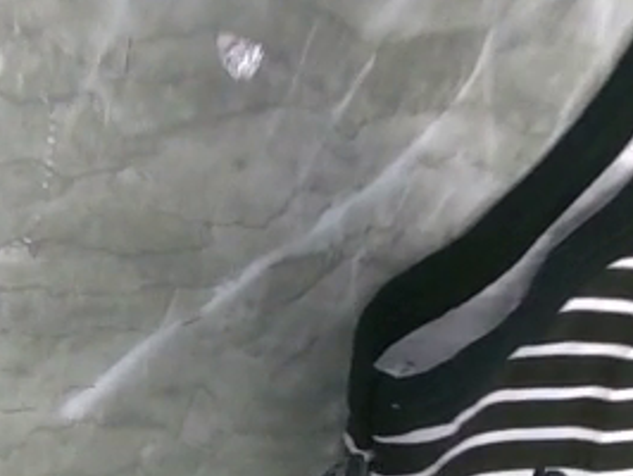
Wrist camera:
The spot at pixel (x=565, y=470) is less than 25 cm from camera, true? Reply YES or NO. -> YES
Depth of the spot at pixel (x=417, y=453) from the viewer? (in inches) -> I'd estimate 7.3 in.
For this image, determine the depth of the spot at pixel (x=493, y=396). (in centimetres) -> Around 18.6 cm.
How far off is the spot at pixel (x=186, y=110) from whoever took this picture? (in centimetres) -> Roughly 15.5 cm.
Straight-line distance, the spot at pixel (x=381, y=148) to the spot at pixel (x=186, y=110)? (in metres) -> 0.033 m or so.
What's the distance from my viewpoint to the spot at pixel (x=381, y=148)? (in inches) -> Looks like 6.5 in.
